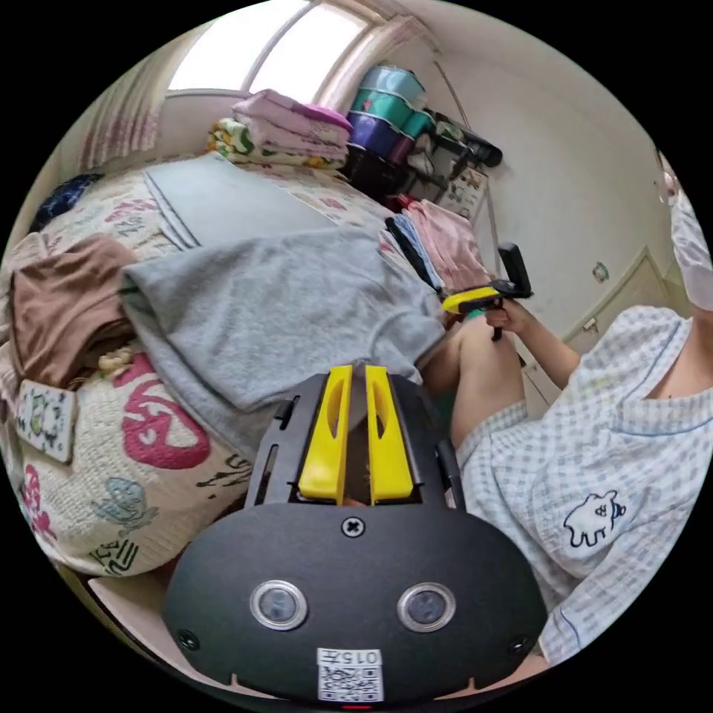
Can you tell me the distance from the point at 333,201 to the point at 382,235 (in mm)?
381

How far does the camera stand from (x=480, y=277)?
0.769 m

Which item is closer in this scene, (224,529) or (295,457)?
(224,529)

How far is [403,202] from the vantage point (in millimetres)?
1917

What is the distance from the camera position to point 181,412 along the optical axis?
196 mm

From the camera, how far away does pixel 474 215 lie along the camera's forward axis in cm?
190.5

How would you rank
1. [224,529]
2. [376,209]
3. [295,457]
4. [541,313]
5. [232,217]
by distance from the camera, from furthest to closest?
[541,313]
[376,209]
[232,217]
[295,457]
[224,529]

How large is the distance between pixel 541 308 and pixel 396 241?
88.69 inches

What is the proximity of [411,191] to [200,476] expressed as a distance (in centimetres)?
321.0

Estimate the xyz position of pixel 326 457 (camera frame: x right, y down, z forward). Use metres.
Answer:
(-0.012, 0.034, 0.072)

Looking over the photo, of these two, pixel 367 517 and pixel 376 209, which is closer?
pixel 367 517

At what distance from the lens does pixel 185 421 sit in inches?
7.67

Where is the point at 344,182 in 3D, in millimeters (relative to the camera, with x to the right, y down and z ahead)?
(-119, -1631, 1450)

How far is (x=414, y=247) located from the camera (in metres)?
0.794

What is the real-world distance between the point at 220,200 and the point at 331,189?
3.042 feet

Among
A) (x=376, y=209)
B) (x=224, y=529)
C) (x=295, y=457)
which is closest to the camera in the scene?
(x=224, y=529)

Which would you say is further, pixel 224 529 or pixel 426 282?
pixel 426 282

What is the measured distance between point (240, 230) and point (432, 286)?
2.230ft

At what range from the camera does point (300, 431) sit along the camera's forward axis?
80mm

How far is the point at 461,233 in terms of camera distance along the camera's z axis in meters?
0.783

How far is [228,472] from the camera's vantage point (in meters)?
0.239

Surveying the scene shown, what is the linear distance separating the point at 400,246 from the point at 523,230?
213.7 centimetres

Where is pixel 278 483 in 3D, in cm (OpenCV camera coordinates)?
(-2.7, 4.1, 6.2)
